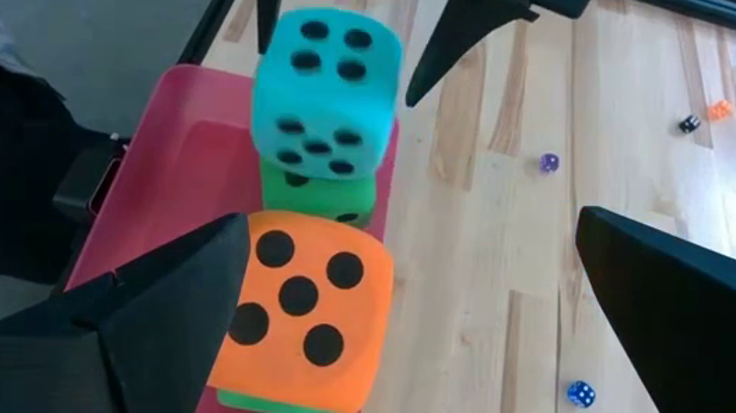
<question>The orange die at (297, 359) stays put; to reach it, must the green die at (337, 200) move farther from the camera or closer to it? Format: JSON</question>
<answer>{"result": "closer"}</answer>
<question>Taking the teal die at (325, 86) as the starting point, is the green die at (337, 200) up or down in the frame? Format: JSON</question>
<answer>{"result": "down"}</answer>
<question>Fingers open to 6 cm. Is the teal die at (325, 86) narrow enough for them? Format: JSON</question>
<answer>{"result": false}</answer>
<question>How must the orange die at (297, 359) translate in the camera frame (left/right, up/down, forward/back) to arrive where the teal die at (325, 86) is? Report lengths in centimeters. Round it. Use signs: + is right and down and forward. Format: JSON</question>
<answer>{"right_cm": 0, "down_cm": -12, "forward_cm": 6}</answer>
